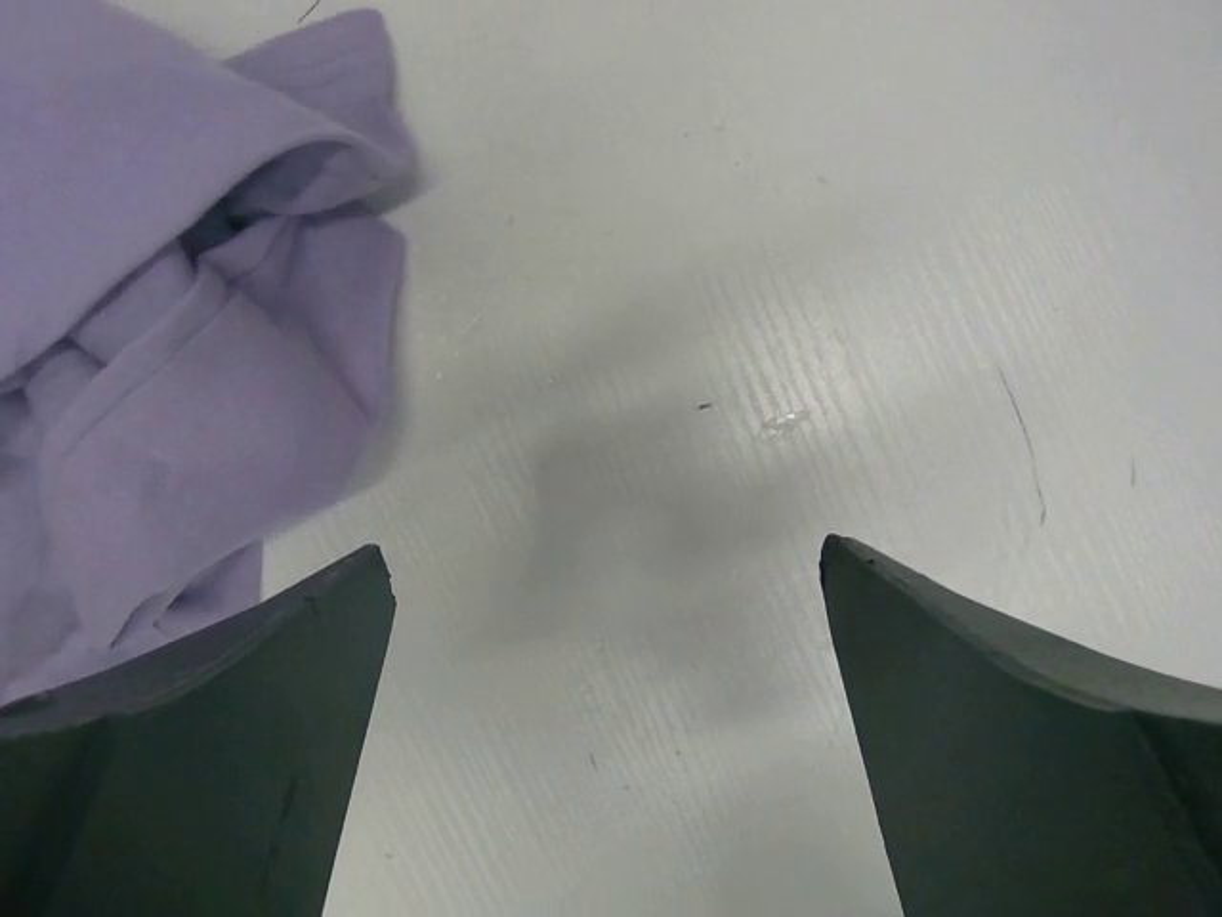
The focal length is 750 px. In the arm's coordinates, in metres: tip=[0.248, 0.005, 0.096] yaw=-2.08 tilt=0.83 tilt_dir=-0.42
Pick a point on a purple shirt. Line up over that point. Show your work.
Purple shirt: pixel (172, 325)
Going straight down, the gripper lands at: (636, 509)
Offset right in the image: about -0.112 m
Offset up in the image: about 0.052 m
Image right, in the arm's axes = (cos(yaw), sin(yaw)) = (cos(-2.08), sin(-2.08)) = (-0.487, -0.873)
Image up, in the arm's axes = (-sin(yaw), cos(yaw)) = (0.873, -0.487)
Move = offset right * image right + offset up * image up = -0.112 * (-0.487, -0.873) + 0.052 * (0.873, -0.487) = (0.100, 0.072) m
New position = tip + move = (0.248, 0.005) + (0.100, 0.072) = (0.348, 0.077) m
Distance to move = sqrt(0.100^2 + 0.072^2) = 0.123 m
Already lined up (within 0.02 m)? 0.123 >= 0.02, so no
